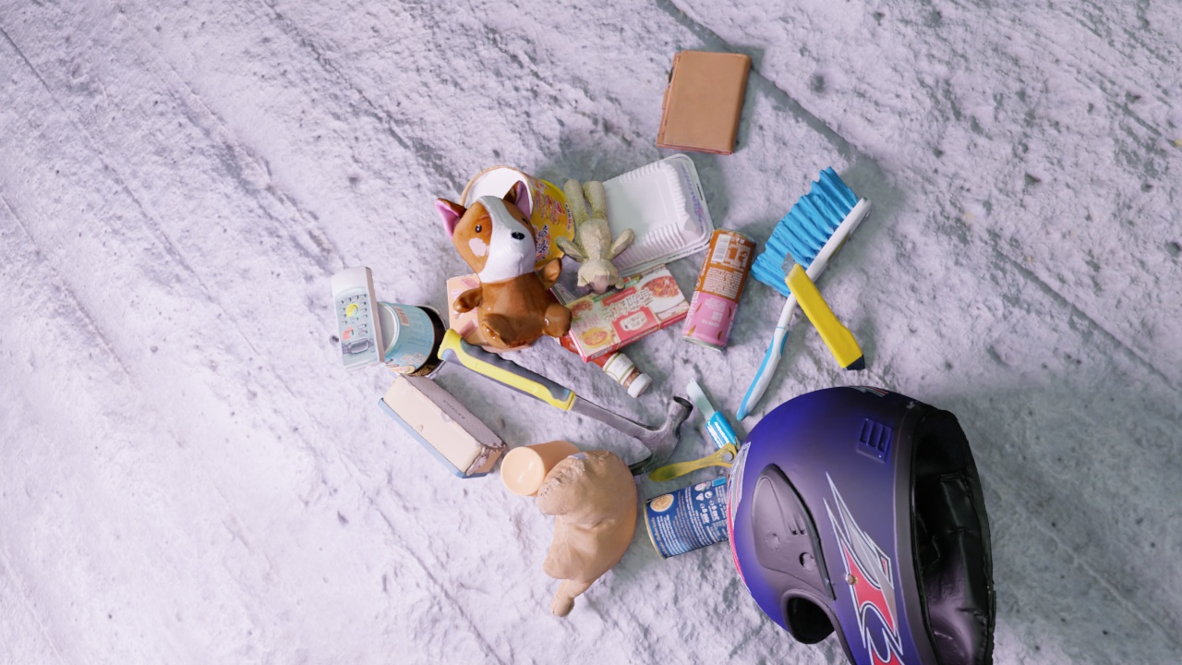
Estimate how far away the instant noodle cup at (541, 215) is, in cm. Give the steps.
Edges: (470, 179), (563, 255)
Real span across the line of sight ≈ 16.1 cm
Apparent span = √((563 - 470)² + (255 - 179)²) = 120 px
Focal length ≈ 850 px
Distance = focal length · real span / apparent span = 850 · 16.1 / 120 = 114.0 cm
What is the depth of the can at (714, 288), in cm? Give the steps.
Edges: (736, 231), (701, 344)
Real span across the line of sight ≈ 14.8 cm
Apparent span = √((736 - 701)² + (344 - 231)²) = 118 px
Distance = focal length · real span / apparent span = 850 · 14.8 / 118 = 106.6 cm
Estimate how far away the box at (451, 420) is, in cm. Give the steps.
Edges: (394, 380), (492, 469)
Real span across the line of sight ≈ 18.0 cm
Apparent span = √((492 - 394)² + (469 - 380)²) = 132 px
Distance = focal length · real span / apparent span = 850 · 18.0 / 132 = 115.9 cm
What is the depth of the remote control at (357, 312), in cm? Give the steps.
Edges: (349, 268), (365, 366)
Real span across the line of sight ≈ 13.0 cm
Apparent span = √((365 - 349)² + (366 - 268)²) = 99 px
Distance = focal length · real span / apparent span = 850 · 13.0 / 99 = 111.6 cm
